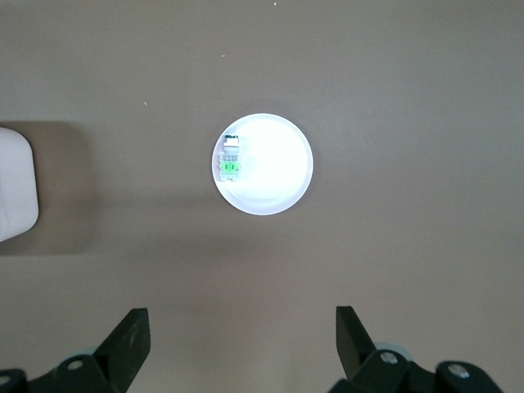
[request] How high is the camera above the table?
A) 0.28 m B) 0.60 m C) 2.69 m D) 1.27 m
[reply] B) 0.60 m
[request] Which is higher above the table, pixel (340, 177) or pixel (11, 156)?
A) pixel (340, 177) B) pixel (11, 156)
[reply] B) pixel (11, 156)
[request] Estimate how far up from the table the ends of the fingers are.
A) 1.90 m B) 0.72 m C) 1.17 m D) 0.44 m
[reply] D) 0.44 m
